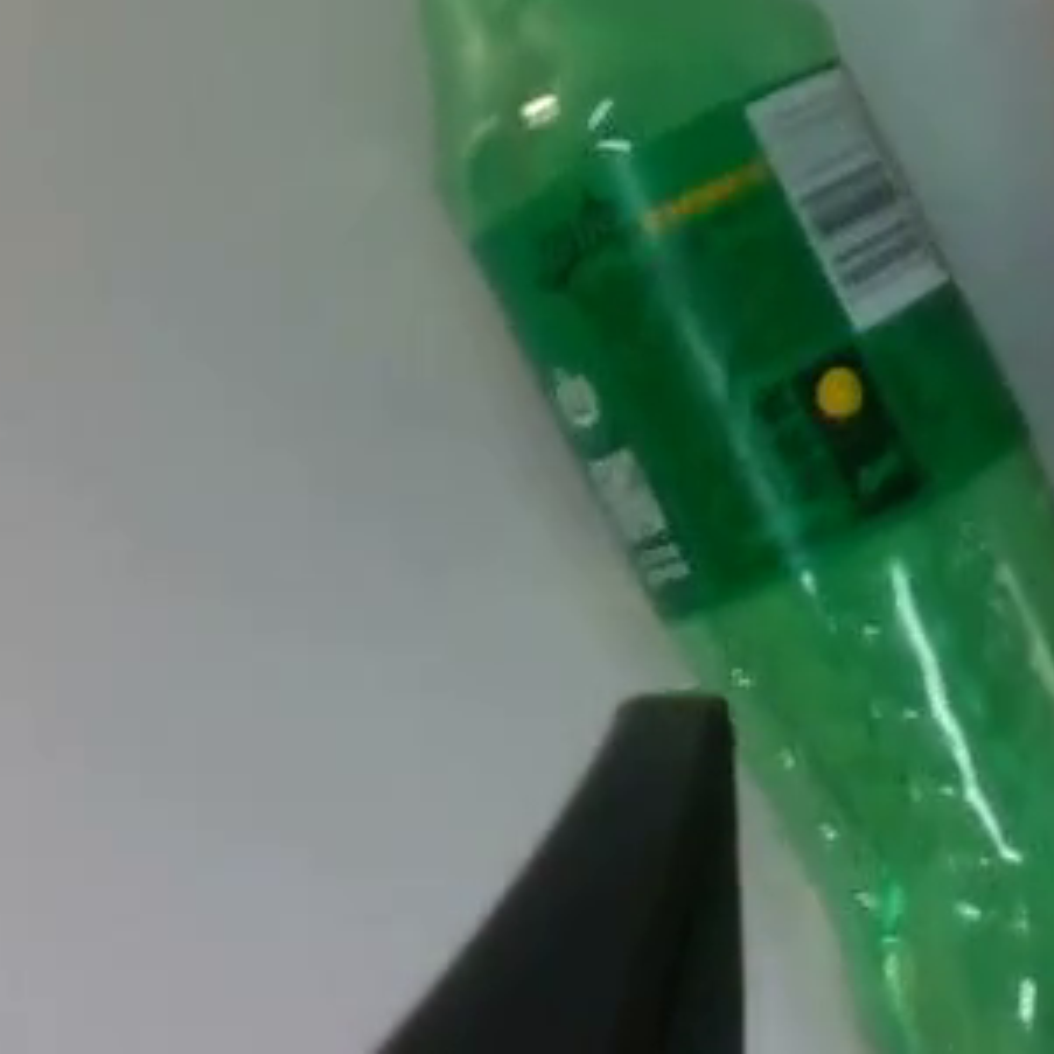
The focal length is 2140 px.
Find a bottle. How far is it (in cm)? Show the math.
Location: (670, 187)
Edge pixels: (577, 450), (943, 267)
Span in the image = sqrt((943 - 577)^2 + (450 - 267)^2) = 409 px
Physical span: about 5.7 cm
Depth = focal length * physical span / span in the image = 2140 * 5.7 / 409 = 29.8 cm
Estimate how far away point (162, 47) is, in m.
0.318
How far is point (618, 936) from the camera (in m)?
0.089
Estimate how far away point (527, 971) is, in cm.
8.7
